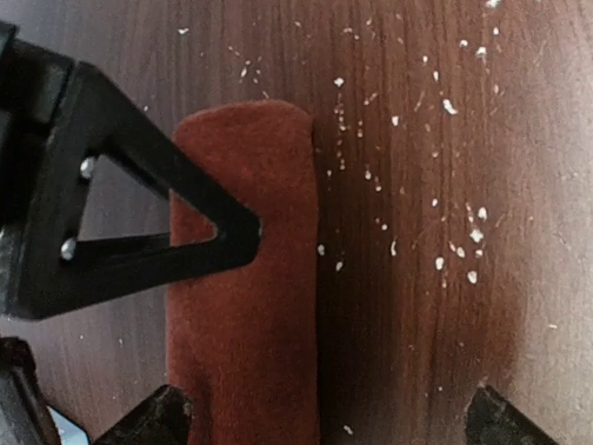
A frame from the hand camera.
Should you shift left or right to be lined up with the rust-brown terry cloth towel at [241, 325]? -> Left.
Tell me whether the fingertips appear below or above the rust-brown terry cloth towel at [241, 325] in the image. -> Below.
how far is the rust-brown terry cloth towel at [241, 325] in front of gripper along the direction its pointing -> 3.6 cm.
